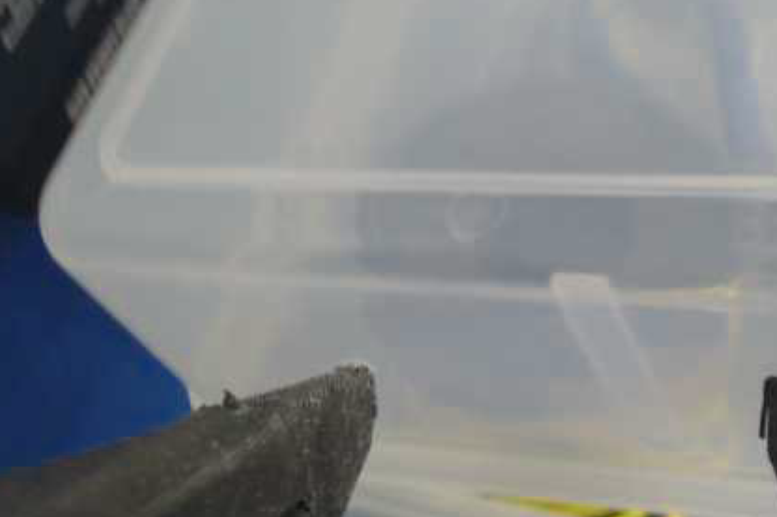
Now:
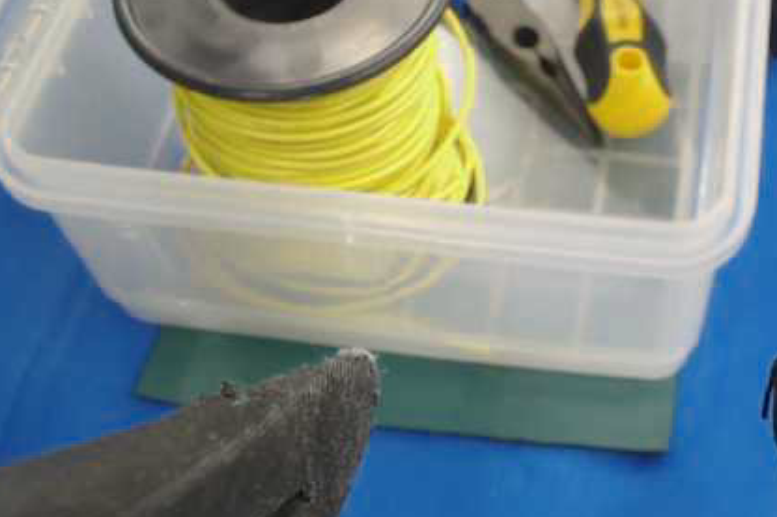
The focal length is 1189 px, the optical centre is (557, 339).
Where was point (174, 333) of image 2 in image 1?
out of view
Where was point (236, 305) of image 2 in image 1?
out of view
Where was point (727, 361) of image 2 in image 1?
out of view
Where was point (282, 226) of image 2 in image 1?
out of view
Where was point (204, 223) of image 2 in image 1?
out of view
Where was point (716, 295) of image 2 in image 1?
out of view
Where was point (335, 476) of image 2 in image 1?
on the gripper
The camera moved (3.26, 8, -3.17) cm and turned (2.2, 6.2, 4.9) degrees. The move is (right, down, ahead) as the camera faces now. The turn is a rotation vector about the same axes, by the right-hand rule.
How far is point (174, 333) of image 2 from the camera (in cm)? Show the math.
In image 1: out of view, so can't triangulate
Depth ~ 33.8 cm
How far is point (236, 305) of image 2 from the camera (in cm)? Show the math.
In image 1: out of view, so can't triangulate
Depth ~ 31.9 cm
